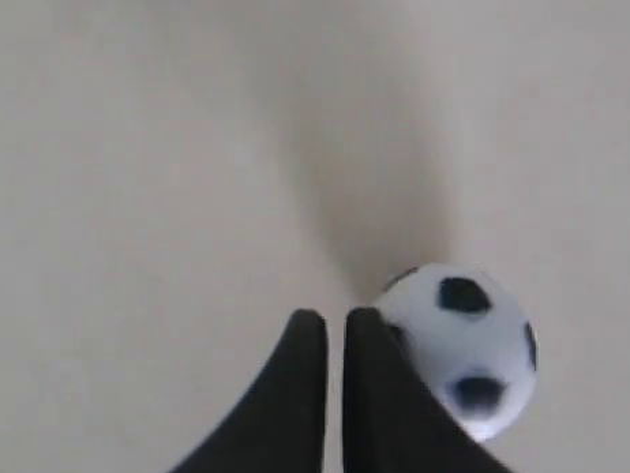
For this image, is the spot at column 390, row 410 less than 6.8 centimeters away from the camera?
no

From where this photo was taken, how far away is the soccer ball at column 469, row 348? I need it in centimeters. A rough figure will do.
12

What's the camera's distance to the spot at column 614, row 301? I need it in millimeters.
159

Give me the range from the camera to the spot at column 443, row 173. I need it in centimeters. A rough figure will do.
15

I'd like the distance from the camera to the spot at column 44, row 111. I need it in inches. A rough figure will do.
5

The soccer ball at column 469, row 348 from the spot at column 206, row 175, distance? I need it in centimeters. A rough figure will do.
6

